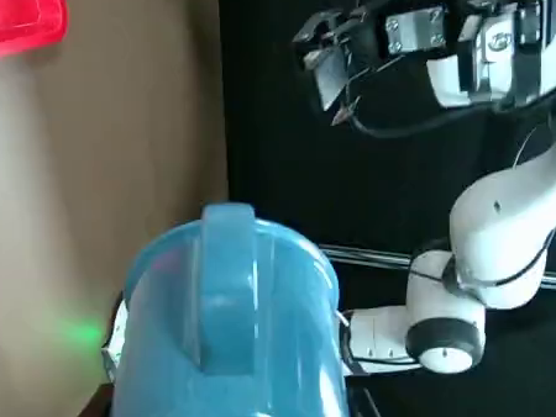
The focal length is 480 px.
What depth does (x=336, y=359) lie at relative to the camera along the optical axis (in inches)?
5.20

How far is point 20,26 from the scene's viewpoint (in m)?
0.64

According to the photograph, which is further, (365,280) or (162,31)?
(365,280)

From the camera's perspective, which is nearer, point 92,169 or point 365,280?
point 92,169

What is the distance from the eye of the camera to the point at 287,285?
0.438ft

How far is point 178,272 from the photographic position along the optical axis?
133mm

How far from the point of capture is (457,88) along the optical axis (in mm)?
361

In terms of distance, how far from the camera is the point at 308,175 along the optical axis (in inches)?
58.62

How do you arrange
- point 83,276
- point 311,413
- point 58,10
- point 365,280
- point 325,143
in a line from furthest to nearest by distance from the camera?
1. point 365,280
2. point 325,143
3. point 83,276
4. point 58,10
5. point 311,413

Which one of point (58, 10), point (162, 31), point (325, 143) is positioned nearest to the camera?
point (58, 10)

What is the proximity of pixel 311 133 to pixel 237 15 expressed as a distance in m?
0.38

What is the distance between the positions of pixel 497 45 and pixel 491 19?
0.02 meters

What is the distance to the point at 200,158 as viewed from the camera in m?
1.29

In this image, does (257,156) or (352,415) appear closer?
(352,415)

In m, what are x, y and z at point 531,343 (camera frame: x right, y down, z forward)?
(0.672, 0.359, 1.261)

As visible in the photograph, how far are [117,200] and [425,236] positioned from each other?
0.95 meters

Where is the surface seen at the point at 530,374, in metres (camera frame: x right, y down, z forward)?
(0.633, 0.417, 1.185)

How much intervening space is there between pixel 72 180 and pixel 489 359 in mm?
1089

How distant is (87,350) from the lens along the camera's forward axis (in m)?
0.83

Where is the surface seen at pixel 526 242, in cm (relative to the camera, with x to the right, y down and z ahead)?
(26.4, 3.6, 51.3)

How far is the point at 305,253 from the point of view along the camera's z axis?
0.15 meters

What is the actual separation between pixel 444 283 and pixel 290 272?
51.6 centimetres

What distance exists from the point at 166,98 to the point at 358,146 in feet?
1.92
